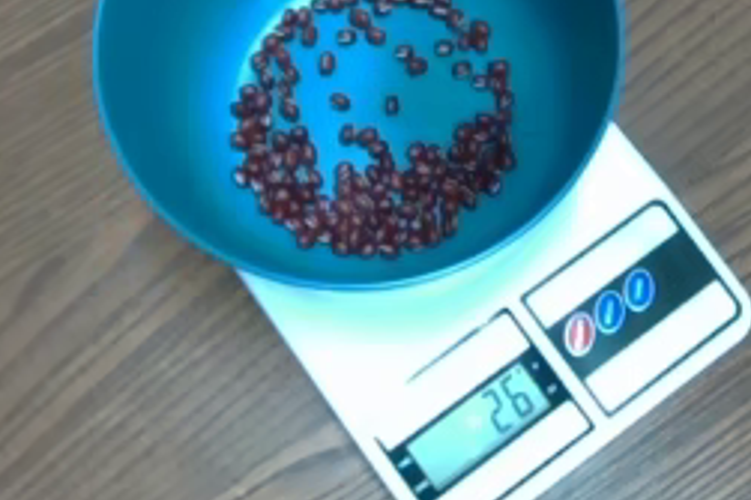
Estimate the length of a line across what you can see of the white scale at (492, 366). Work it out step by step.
Actual size: about 15.2 cm
Edges: (342, 423), (669, 192)
Apparent size = sqrt((669 - 342)^2 + (423 - 192)^2) = 400 px
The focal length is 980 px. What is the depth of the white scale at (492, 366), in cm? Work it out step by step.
Distance = focal length * actual size / apparent size = 980 * 15.2 / 400 = 37.2 cm
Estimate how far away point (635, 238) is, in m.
0.373
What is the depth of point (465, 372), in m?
0.360
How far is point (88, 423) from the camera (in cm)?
37.3
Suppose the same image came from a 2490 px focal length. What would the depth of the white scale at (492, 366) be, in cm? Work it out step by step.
Distance = focal length * actual size / apparent size = 2490 * 15.2 / 400 = 94.6 cm
